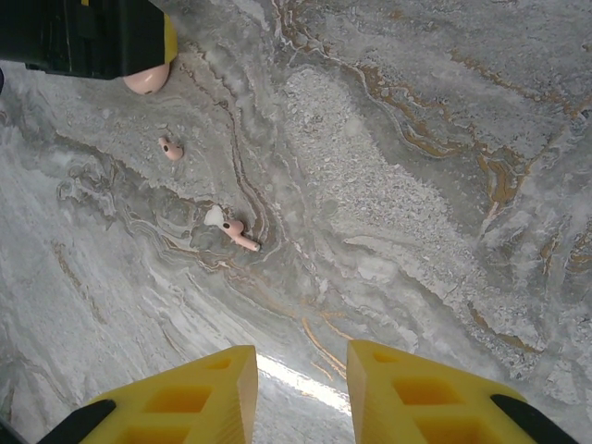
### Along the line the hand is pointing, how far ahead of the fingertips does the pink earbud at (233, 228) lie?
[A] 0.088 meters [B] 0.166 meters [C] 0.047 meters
[B]

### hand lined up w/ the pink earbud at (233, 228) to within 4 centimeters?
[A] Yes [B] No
[B]

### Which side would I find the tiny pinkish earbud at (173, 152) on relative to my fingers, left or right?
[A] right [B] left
[B]

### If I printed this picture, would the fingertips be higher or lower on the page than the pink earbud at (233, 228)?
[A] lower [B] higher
[A]

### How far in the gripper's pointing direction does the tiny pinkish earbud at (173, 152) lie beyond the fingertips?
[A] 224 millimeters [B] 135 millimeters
[A]

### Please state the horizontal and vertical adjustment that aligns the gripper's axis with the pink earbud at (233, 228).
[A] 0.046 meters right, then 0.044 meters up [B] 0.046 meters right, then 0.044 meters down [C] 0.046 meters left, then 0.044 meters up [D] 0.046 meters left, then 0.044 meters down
[D]

